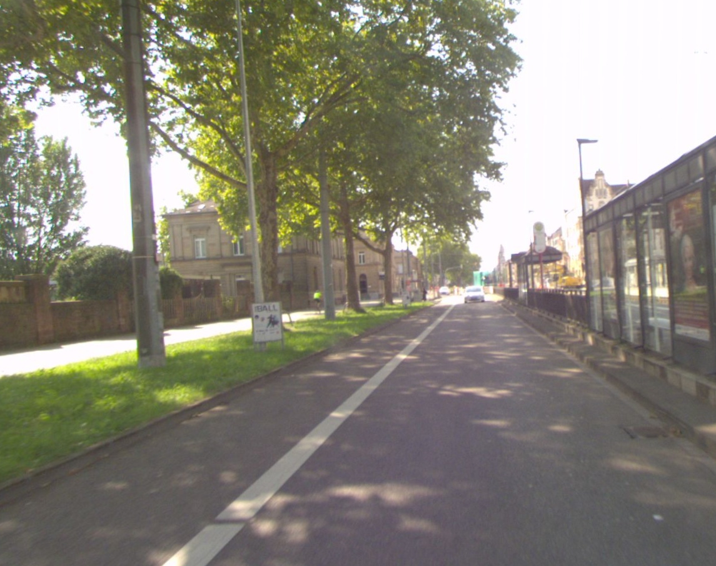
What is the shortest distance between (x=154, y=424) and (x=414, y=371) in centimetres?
493

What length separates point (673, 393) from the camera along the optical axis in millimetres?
6367

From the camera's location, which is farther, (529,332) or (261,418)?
(529,332)

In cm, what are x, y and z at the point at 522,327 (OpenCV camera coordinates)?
(611, 163, 1988)

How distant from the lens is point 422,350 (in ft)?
47.2

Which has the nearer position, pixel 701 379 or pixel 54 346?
pixel 701 379

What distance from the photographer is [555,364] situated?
10.6m

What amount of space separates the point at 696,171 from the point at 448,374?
19.1 feet

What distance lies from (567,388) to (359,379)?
383cm

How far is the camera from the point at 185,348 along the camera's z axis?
18610mm

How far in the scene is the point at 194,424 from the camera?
774 centimetres

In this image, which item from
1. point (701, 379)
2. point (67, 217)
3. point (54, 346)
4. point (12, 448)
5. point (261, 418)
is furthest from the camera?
point (67, 217)

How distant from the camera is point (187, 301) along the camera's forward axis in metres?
33.3

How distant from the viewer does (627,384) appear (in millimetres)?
7537

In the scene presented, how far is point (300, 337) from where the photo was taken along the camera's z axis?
1813cm

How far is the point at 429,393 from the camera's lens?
8740 mm

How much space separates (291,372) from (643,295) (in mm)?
6574

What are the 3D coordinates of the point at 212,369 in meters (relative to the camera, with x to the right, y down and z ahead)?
(-2.75, 1.77, 12.42)

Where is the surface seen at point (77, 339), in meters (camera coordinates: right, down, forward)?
(-10.36, 2.23, 24.84)

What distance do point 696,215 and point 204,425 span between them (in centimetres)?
648

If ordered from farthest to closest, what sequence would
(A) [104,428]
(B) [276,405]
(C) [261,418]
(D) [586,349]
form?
(D) [586,349], (B) [276,405], (C) [261,418], (A) [104,428]

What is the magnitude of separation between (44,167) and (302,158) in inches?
1061

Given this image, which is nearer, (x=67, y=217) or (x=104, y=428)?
(x=104, y=428)
